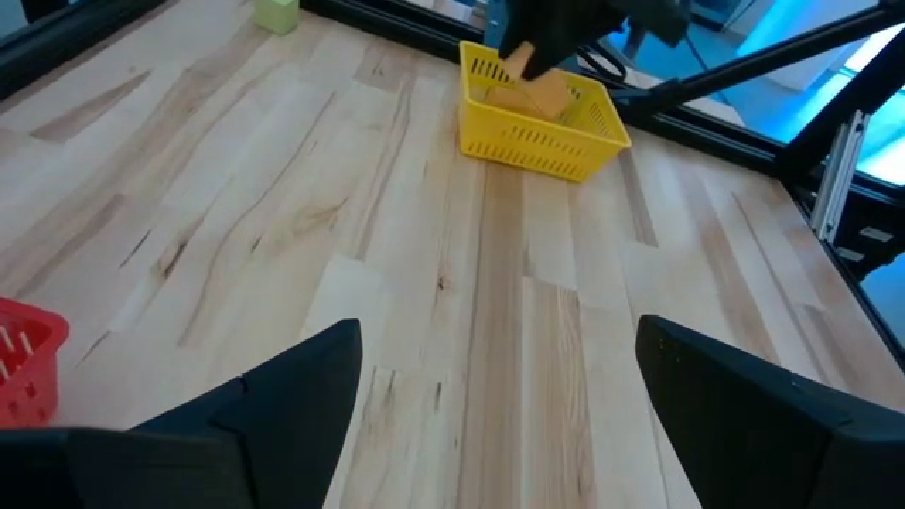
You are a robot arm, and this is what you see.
What side-to-side motion aligns the claw with the yellow bin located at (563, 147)? Roughly is fine. Tell me briefly.
8 centimeters right, more or less.
Would the jaws have to travel up or down in the wrist-cam image to be aimed directly at the yellow bin? Tell me briefly.
In the picture, up.
